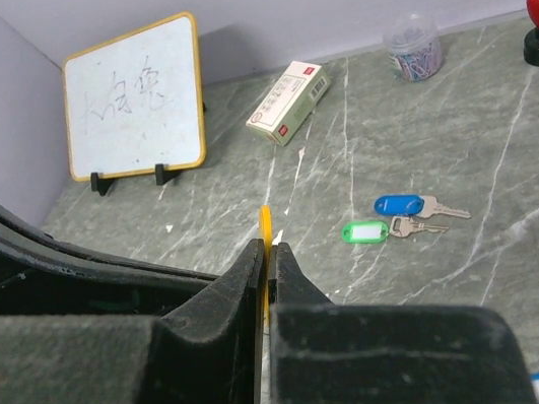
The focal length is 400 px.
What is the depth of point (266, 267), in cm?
12.0
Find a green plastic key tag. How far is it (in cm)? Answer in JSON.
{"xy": [372, 230], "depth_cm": 39.5}
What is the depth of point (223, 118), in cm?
61.8
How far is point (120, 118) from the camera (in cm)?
61.5
